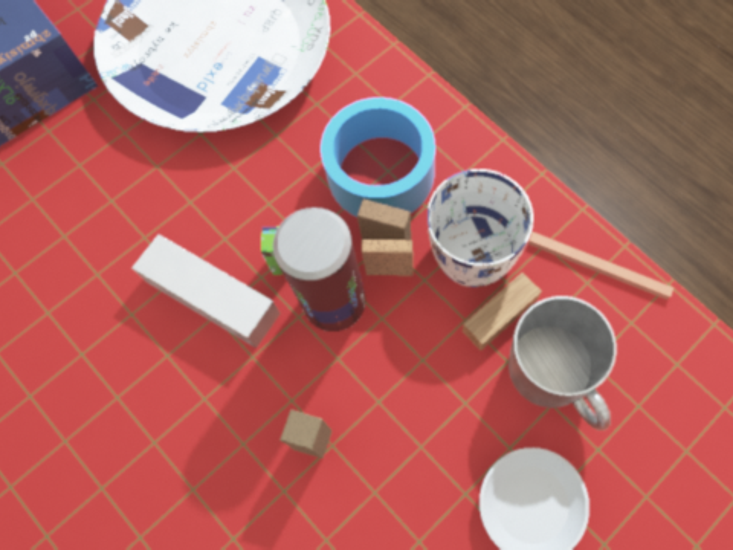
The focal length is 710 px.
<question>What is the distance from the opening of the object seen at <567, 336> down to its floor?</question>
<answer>6 cm</answer>
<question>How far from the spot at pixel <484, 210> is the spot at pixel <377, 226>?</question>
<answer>10 cm</answer>
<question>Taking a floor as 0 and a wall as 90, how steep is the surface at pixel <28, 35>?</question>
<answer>0 degrees</answer>
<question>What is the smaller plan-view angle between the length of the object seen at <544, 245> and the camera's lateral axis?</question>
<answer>26 degrees</answer>
